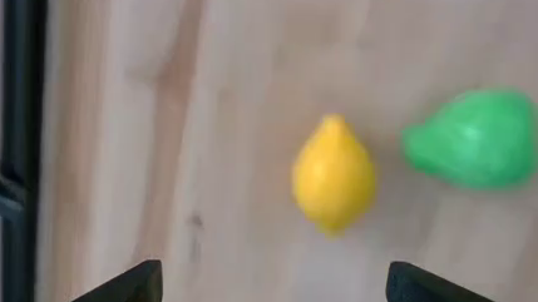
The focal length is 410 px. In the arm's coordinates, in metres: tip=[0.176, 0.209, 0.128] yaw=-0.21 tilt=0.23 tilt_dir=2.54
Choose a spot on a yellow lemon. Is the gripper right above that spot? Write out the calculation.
Yellow lemon: pixel (332, 176)
Going straight down, the gripper lands at: (311, 195)
Offset right in the picture ≈ 0.010 m
Offset up in the picture ≈ 0.010 m
Picture right, in the arm's axes = (cos(yaw), sin(yaw)) = (cos(-0.21), sin(-0.21)) = (0.978, -0.208)
Picture up, in the arm's axes = (-sin(yaw), cos(yaw)) = (0.208, 0.978)
Move = offset right × picture right + offset up × picture up = 0.010 × (0.978, -0.208) + 0.010 × (0.208, 0.978) = (0.012, 0.008) m
Goal = tip + move = (0.176, 0.209) + (0.012, 0.008) = (0.188, 0.217) m
Length of the move = √(0.012² + 0.008²) = 0.014 m
Lined up (within 0.02 m)? 0.014 < 0.02, so yes
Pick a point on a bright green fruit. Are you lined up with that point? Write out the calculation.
Bright green fruit: pixel (470, 138)
Going straight down, the gripper lands at: (311, 195)
Offset right in the picture ≈ 0.070 m
Offset up in the picture ≈ 0.031 m
Picture right, in the arm's axes = (cos(yaw), sin(yaw)) = (cos(-0.21), sin(-0.21)) = (0.978, -0.208)
Picture up, in the arm's axes = (-sin(yaw), cos(yaw)) = (0.208, 0.978)
Move = offset right × picture right + offset up × picture up = 0.070 × (0.978, -0.208) + 0.031 × (0.208, 0.978) = (0.075, 0.016) m
Goal = tip + move = (0.176, 0.209) + (0.075, 0.016) = (0.251, 0.225) m
Length of the move = √(0.075² + 0.016²) = 0.077 m
Lined up (within 0.02 m)? 0.077 ≥ 0.02, so no
